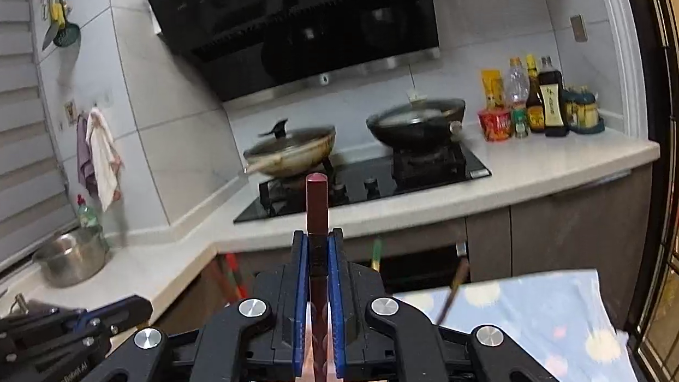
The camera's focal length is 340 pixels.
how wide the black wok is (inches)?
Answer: about 5.9 in
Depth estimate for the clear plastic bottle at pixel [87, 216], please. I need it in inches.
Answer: about 37.7 in
